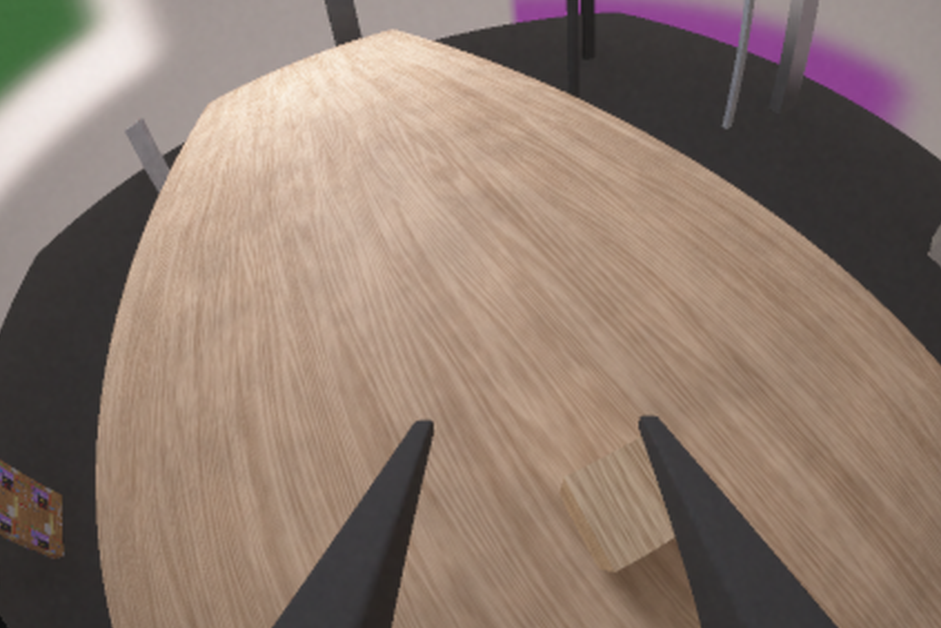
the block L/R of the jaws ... right
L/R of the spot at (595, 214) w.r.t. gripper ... right
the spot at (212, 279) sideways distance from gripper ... left 279 mm
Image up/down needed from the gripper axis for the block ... down
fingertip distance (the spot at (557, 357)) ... 99 mm
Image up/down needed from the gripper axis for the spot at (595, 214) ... up
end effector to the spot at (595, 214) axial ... 196 mm
